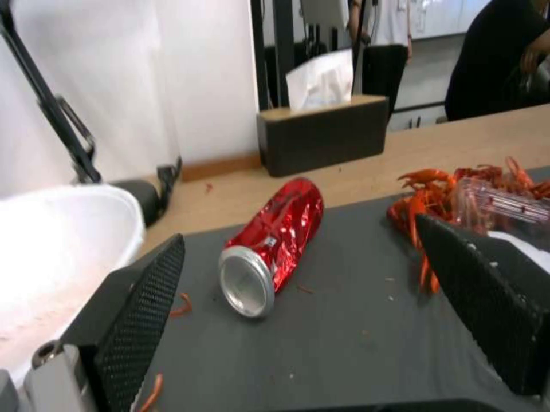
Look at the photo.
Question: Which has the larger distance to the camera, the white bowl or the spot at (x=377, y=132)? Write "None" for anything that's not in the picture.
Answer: the spot at (x=377, y=132)

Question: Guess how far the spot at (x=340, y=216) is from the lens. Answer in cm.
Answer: ~37.2 centimetres

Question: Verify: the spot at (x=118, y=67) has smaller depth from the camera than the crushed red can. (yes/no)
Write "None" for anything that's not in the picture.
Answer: no

